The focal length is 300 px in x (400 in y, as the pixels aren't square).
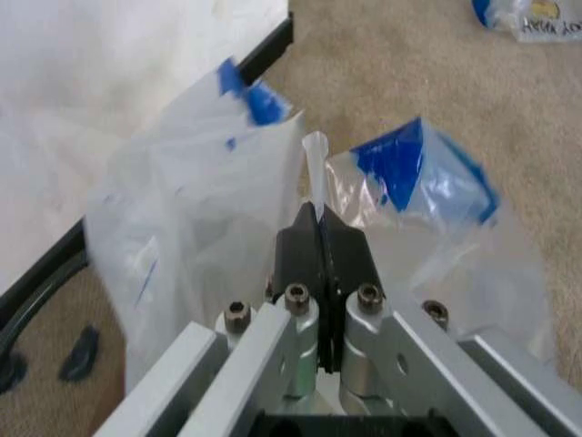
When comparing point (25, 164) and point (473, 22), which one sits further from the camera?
point (473, 22)

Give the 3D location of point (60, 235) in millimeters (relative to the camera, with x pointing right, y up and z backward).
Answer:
(-345, -16, -440)

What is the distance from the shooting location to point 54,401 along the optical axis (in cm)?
41.2

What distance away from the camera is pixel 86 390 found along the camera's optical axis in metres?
0.419

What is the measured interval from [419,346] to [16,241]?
514mm

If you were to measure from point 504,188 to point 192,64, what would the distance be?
1.855 feet

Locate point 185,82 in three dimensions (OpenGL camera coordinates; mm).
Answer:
(-176, 175, -495)

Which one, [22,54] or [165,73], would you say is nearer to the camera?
[22,54]

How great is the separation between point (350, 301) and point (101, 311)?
0.491 m

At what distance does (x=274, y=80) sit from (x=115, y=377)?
50.1cm

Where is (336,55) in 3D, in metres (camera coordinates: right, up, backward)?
(0.106, 0.283, -0.668)

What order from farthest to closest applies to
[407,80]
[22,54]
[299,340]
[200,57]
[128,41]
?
1. [407,80]
2. [200,57]
3. [128,41]
4. [22,54]
5. [299,340]

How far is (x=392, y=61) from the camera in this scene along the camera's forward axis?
2.142 feet

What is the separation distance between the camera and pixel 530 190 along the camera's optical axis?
0.517 meters

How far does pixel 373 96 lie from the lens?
0.616m

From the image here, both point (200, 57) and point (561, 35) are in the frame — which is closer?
point (200, 57)

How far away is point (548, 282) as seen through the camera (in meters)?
0.456

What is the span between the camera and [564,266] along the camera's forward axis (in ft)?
1.527

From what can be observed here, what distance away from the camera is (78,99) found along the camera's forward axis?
374mm

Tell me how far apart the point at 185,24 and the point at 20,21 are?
0.202m

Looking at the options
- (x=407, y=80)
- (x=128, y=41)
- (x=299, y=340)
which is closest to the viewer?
(x=299, y=340)

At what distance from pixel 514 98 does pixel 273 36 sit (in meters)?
0.505

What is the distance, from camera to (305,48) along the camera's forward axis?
677mm
